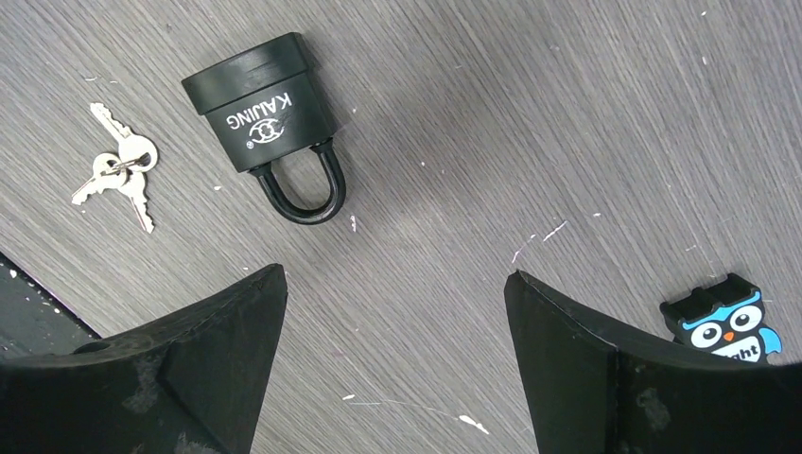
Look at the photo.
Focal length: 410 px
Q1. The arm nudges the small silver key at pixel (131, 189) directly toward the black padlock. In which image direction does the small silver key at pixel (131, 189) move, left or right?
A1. Right.

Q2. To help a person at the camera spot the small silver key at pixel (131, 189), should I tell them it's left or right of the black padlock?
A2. Left.

